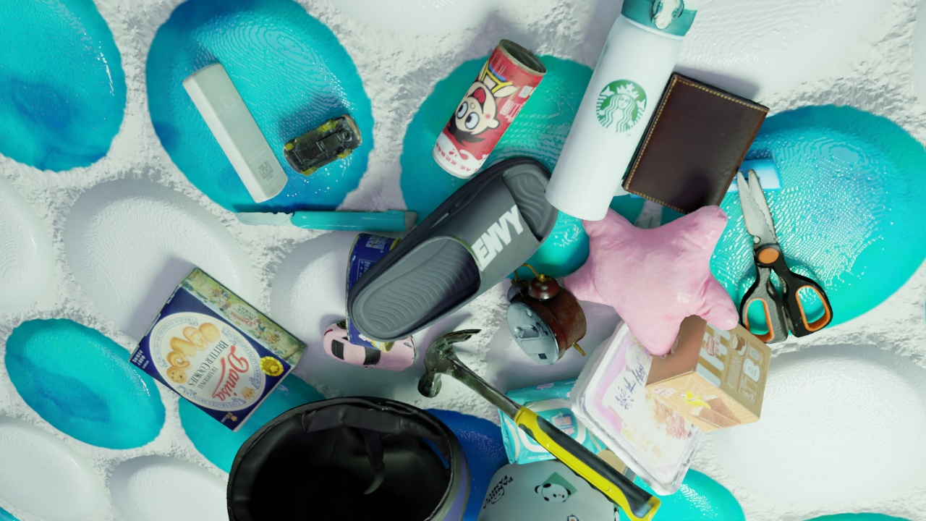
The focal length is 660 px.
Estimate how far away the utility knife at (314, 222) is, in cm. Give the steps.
Opposite edges: (238, 220), (415, 220)
True size across the line of sight ≈ 20.6 cm
Size in pixels = 415 - 238 = 177 px
Depth = focal length × true size / size in pixels = 660 × 20.6 / 177 = 76.8 cm
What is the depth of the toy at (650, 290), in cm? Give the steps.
Opposite edges: (564, 287), (724, 288)
True size across the line of sight ≈ 16.7 cm
Size in pixels = √((724 - 564)² + (288 - 287)²) = 160 px
Depth = focal length × true size / size in pixels = 660 × 16.7 / 160 = 68.9 cm
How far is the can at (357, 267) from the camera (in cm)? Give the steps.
Opposite edges: (374, 235), (367, 347)
True size across the line of sight ≈ 13.3 cm
Size in pixels = √((374 - 367)² + (347 - 235)²) = 112 px
Depth = focal length × true size / size in pixels = 660 × 13.3 / 112 = 78.4 cm
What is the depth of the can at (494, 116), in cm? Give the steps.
Opposite edges: (527, 50), (446, 172)
True size across the line of sight ≈ 14.4 cm
Size in pixels = √((527 - 446)² + (172 - 50)²) = 146 px
Depth = focal length × true size / size in pixels = 660 × 14.4 / 146 = 65.1 cm
